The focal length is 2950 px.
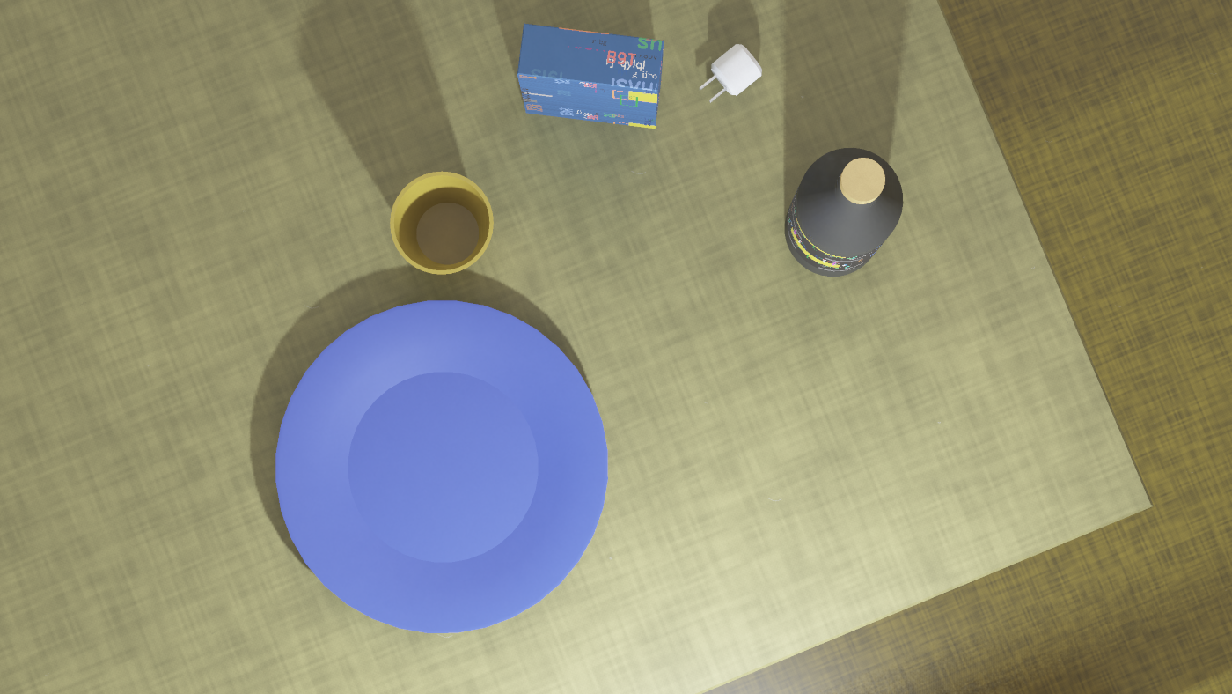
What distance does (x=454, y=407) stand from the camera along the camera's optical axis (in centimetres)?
230.3

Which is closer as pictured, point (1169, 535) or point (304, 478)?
point (304, 478)

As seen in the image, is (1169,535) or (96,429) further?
(1169,535)

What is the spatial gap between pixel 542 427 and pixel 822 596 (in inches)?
10.02

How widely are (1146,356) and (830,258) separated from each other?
2.932ft

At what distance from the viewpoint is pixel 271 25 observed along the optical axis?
2330 millimetres

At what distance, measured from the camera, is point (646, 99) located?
85.74 inches

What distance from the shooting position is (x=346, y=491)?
2.30 metres

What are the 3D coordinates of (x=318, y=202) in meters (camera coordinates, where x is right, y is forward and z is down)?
(-0.234, 2.319, -0.114)

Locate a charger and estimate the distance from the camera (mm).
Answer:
(735, 70), 2298 mm

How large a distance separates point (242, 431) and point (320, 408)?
0.07 meters

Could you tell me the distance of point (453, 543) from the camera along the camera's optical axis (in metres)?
2.30

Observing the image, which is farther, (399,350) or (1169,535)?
(1169,535)

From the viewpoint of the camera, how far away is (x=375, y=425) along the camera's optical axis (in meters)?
2.30

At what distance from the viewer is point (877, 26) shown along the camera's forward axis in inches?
91.64

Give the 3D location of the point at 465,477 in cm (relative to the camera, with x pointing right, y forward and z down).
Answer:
(-11.8, 230.0, 10.2)

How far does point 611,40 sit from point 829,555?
0.45 metres

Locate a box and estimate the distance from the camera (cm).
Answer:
(590, 75), 213.6 cm

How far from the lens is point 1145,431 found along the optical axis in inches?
117.64
